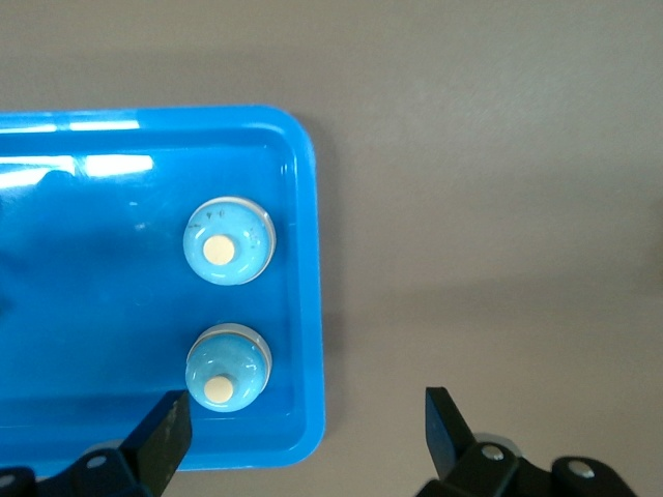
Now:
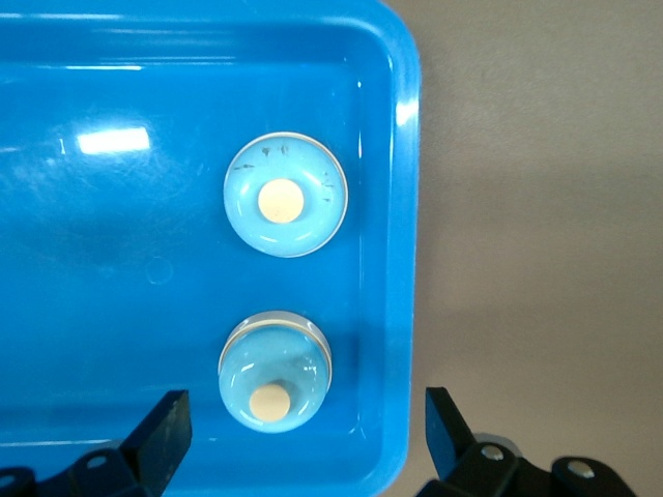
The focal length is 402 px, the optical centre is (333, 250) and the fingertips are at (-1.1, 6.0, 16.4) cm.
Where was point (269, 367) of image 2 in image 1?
[218, 364]
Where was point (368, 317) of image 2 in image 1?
[294, 324]
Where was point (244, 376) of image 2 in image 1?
[202, 370]
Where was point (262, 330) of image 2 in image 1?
[215, 338]
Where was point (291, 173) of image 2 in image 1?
[225, 230]
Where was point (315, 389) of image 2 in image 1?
[254, 379]
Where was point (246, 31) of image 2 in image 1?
[192, 131]
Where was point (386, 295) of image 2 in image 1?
[301, 310]
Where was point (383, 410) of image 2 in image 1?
[305, 395]
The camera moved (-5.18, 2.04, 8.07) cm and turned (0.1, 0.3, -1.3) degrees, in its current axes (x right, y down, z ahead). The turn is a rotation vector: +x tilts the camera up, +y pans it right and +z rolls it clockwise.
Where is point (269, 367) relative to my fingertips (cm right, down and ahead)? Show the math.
Match in image 1: (218, 364)
Lens distortion: small
Corrected for the turn = (218, 364) rotated by (-0.1, -0.3, 1.3) degrees = (213, 362)
Shift in x = 213 - 269 = -56 px
Pixels from centre = 213 - 333 = -120 px
Depth = (focal length * move right - pixels from centre * move ahead) / shift = (402 * (-5.18) - (-120) * 8.07) / (-56) = (-2082.36 - (-968.4)) / (-56) = -1113.96 / (-56) = 19.9 cm
Right of the camera = (x - centre x) * depth / focal length = (269 - 333) * 19.9 / 402 = -3.2 cm
Down from the camera = (y - centre y) * depth / focal length = (367 - 250) * 19.9 / 402 = 5.8 cm
From the fingertips = (right, down, depth) - fingertips = (-3.2, 5.8, 19.9) - (-1.1, 6.0, 16.4) = (-2.1, -0.2, 3.5) cm
Between the fingers? no
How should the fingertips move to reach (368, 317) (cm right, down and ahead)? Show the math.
Match in image 1: (294, 324)
Lens distortion: small
Corrected for the turn = (294, 324) rotated by (-0.1, -0.3, 1.3) degrees = (290, 324)
Shift in x = 290 - 368 = -78 px
Pixels from centre = 290 - 333 = -43 px
Depth = (focal length * move right - pixels from centre * move ahead) / shift = (402 * (-5.18) - (-43) * 8.07) / (-78) = (-2082.36 - (-347.01)) / (-78) = -1735.35 / (-78) = 22.2 cm
Right of the camera = (x - centre x) * depth / focal length = (368 - 333) * 22.2 / 402 = 1.9 cm
Down from the camera = (y - centre y) * depth / focal length = (317 - 250) * 22.2 / 402 = 3.7 cm
From the fingertips = (right, down, depth) - fingertips = (1.9, 3.7, 22.2) - (-1.1, 6.0, 16.4) = (3.0, -2.3, 5.8) cm
Between the fingers? no
